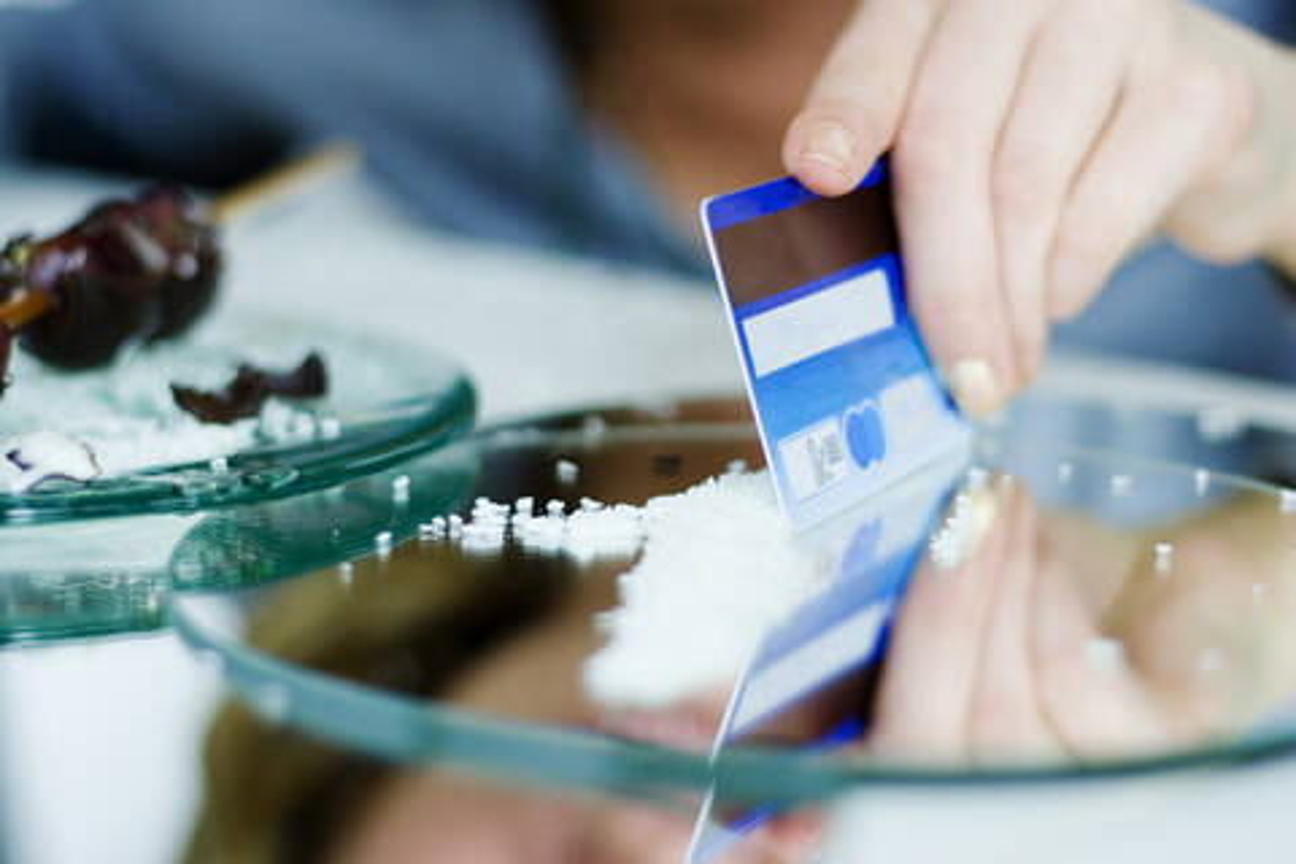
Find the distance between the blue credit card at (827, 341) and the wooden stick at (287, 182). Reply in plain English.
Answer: Taking depth into account, the blue credit card at (827, 341) and the wooden stick at (287, 182) are 20.0 centimetres apart.
